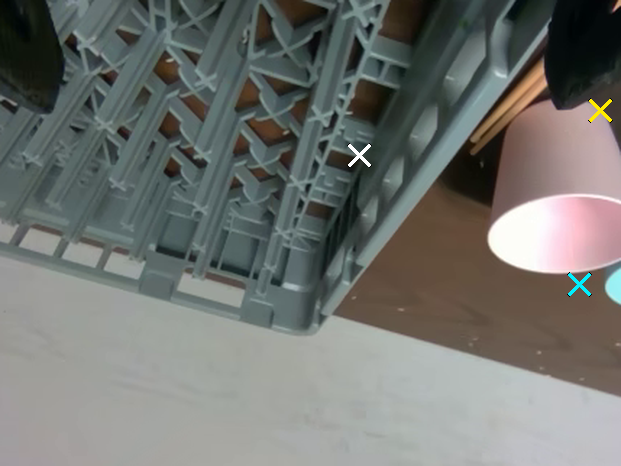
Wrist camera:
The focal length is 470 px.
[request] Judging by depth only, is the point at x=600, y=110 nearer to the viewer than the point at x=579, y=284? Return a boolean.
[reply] true
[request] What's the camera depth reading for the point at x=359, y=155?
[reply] 33.8 cm
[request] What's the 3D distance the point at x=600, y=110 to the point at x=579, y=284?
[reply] 22.9 cm
